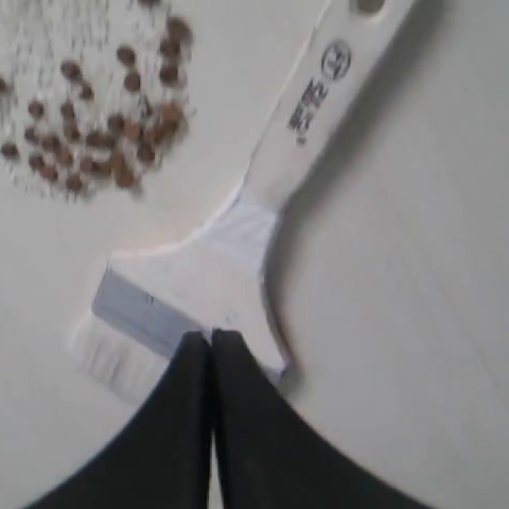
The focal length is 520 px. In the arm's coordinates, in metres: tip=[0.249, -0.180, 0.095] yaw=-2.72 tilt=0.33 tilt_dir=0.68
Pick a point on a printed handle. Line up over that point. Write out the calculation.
Printed handle: pixel (349, 41)
Spot straight below the gripper: (289, 209)
Error right in the picture ~ 0.016 m
Error up in the picture ~ 0.063 m
Picture right, in the arm's axes = (cos(yaw), sin(yaw)) = (cos(-2.72), sin(-2.72)) = (-0.912, -0.409)
Picture up, in the arm's axes = (-sin(yaw), cos(yaw)) = (0.409, -0.912)
Move = error right * picture right + error up * picture up = 0.016 * (-0.912, -0.409) + 0.063 * (0.409, -0.912) = (0.011, -0.064) m
New position = tip + move = (0.249, -0.180) + (0.011, -0.064) = (0.260, -0.244) m
Distance to move = sqrt(0.011**2 + (-0.064)**2) = 0.065 m
Lined up to begin with (within 0.02 m)? 0.065 >= 0.02, so no
